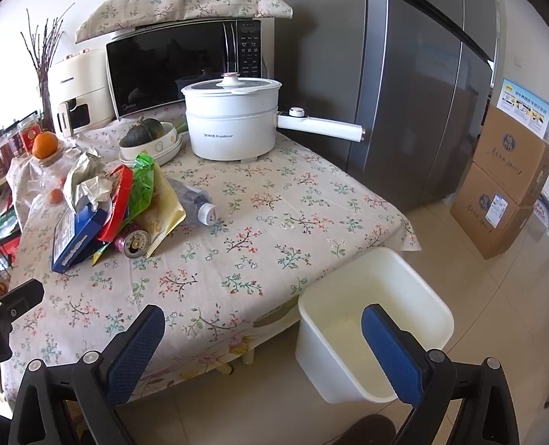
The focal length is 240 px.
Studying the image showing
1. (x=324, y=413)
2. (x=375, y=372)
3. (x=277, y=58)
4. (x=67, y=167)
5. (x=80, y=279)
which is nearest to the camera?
(x=80, y=279)

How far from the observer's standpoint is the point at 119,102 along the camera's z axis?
1.624 feet

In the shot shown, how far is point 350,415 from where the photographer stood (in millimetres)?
379

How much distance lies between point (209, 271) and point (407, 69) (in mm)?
647

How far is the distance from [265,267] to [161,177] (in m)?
0.216

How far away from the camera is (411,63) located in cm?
43.6

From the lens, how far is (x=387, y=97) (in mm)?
482

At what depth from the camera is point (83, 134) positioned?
0.525m

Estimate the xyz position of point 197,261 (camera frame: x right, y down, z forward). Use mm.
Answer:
(-107, 54, 313)

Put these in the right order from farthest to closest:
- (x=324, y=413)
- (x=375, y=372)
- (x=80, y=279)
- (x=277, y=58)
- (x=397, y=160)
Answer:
(x=277, y=58), (x=397, y=160), (x=324, y=413), (x=375, y=372), (x=80, y=279)

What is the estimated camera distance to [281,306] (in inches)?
13.05

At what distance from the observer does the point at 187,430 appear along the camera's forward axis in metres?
0.337

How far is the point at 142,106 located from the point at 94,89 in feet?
0.702

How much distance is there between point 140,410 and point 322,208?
0.605 meters

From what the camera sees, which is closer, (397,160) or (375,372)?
(375,372)

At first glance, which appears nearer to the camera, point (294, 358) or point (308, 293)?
point (308, 293)

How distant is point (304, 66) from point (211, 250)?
71.7 cm

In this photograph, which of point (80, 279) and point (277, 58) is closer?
point (80, 279)

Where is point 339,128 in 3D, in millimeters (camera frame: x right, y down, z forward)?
(147, -214, 492)

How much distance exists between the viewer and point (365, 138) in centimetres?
56.6

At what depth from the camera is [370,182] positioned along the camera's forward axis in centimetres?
65.6

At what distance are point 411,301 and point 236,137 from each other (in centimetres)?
48.5

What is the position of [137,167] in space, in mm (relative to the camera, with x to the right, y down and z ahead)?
(-231, -99, 349)
